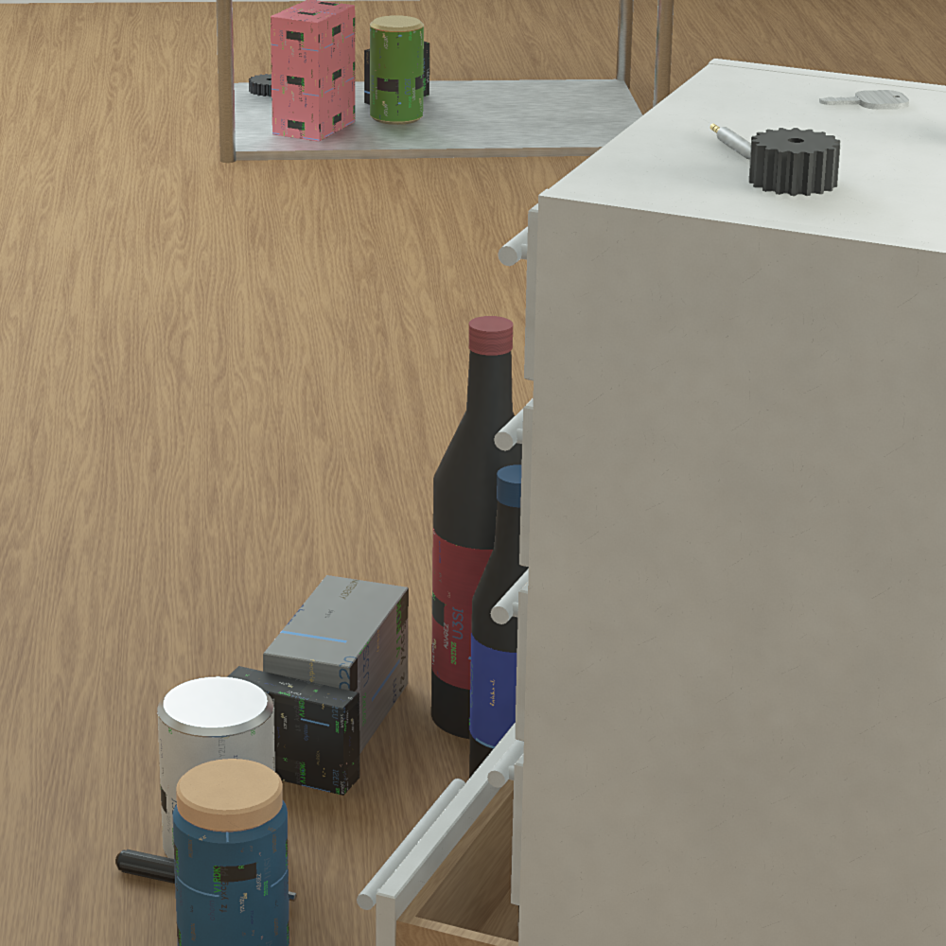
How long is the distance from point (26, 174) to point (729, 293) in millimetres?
1920

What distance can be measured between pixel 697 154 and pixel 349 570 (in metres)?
0.83

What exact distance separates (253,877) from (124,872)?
0.16m

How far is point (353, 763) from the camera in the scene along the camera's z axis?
1.76m

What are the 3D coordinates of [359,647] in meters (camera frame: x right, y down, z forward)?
(-0.079, 0.121, 1.785)

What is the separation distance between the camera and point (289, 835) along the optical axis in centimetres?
171.3

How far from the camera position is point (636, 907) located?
1.38m

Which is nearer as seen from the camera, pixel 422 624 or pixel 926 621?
pixel 926 621

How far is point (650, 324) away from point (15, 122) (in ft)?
6.88

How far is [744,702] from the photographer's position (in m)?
1.31

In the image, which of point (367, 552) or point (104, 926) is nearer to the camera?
point (104, 926)

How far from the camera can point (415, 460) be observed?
2279 millimetres

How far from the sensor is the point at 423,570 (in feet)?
6.82

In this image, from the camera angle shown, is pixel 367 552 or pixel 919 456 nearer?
pixel 919 456

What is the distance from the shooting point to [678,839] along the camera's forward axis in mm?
1354

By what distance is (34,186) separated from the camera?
2.97 meters

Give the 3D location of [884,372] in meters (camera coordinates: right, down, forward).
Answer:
(0.193, -0.047, 1.211)
